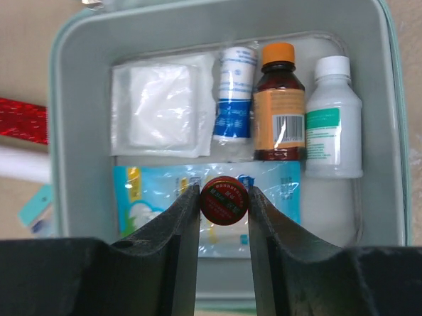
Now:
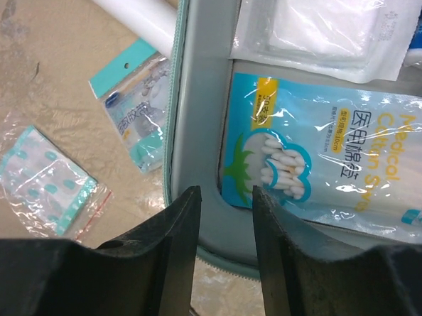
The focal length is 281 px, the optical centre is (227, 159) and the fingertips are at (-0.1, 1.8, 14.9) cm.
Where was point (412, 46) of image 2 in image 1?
[214, 133]
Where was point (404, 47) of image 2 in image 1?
[210, 134]
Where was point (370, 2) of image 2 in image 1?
[183, 110]
